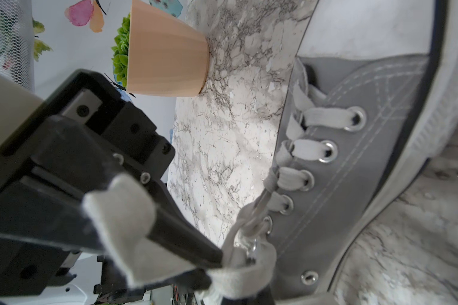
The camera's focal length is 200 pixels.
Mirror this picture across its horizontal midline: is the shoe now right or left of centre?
right
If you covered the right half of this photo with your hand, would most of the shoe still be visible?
no
